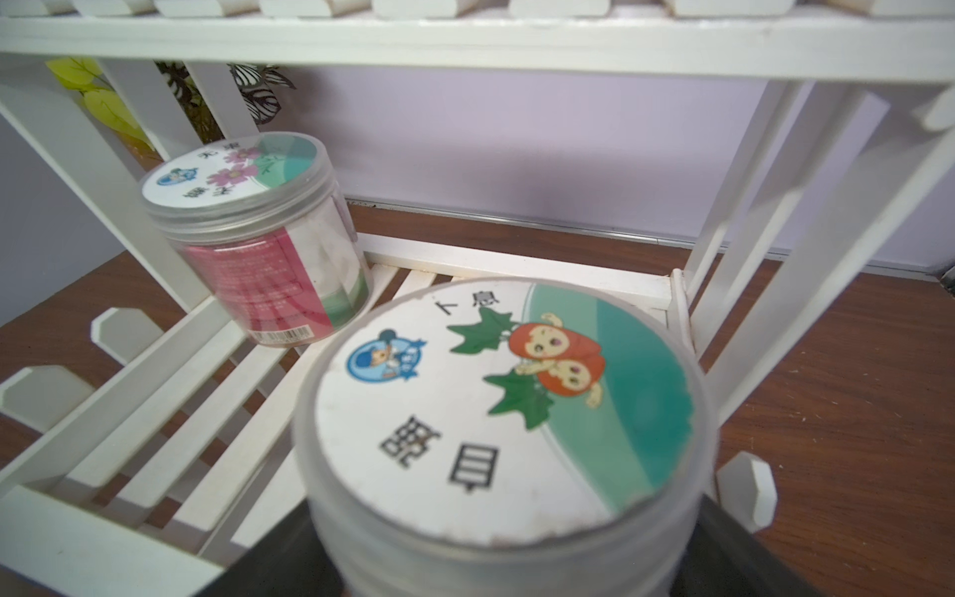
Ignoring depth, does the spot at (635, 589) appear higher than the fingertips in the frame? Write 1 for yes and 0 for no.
0
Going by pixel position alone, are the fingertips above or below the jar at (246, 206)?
below
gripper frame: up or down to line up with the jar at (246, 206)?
up
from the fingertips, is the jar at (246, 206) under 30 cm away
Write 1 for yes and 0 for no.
1
